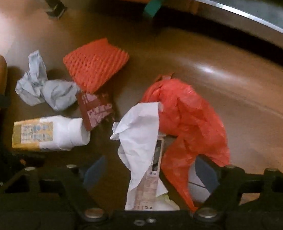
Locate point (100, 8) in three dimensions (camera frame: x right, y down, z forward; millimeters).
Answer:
(-85, -210, 333)

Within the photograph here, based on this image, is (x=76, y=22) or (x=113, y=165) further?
(x=76, y=22)

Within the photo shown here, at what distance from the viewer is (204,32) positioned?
11.37 inches

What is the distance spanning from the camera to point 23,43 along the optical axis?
35.1 cm

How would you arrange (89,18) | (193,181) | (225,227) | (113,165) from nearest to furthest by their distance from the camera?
(225,227)
(193,181)
(113,165)
(89,18)

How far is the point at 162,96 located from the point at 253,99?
149 mm

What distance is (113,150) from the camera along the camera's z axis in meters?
0.27

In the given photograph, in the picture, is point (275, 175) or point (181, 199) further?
point (181, 199)

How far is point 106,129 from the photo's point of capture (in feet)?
0.91

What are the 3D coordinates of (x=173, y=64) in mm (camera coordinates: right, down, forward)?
(49, -78, 285)

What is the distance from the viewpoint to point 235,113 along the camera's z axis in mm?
255

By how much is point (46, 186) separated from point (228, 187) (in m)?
0.08

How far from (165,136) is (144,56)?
0.13 m

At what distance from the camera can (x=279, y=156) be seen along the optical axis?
230 millimetres

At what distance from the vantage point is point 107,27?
0.32 m

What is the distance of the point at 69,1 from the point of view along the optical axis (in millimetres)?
354

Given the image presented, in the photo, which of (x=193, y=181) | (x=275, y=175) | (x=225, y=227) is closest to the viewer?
(x=225, y=227)

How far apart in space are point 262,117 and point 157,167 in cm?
17.4

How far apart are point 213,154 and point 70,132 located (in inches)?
7.35

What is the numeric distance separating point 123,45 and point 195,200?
0.863 feet

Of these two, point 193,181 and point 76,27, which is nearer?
point 193,181

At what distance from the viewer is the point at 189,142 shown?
0.773ft

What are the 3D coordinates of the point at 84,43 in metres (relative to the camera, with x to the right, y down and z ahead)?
(-0.104, -0.128, 0.319)
